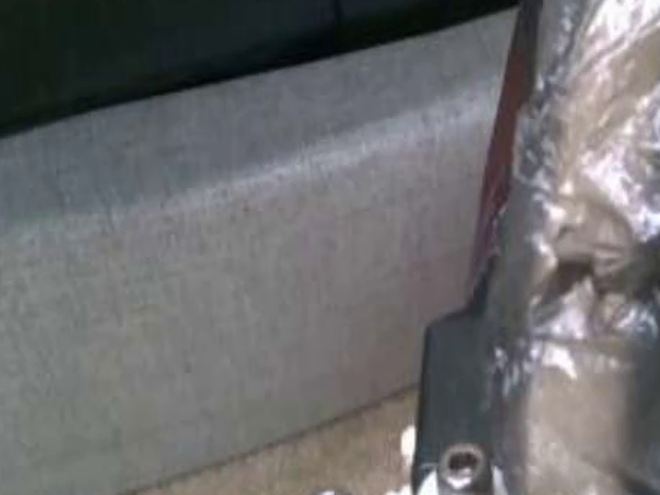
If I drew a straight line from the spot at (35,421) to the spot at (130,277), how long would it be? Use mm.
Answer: 89
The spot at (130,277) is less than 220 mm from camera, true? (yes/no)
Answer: No.
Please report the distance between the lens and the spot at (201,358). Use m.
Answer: 0.379
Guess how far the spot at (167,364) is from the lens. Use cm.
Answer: 37.4
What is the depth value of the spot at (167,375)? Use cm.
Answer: 38.0
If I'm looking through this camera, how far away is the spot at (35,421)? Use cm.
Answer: 37.9
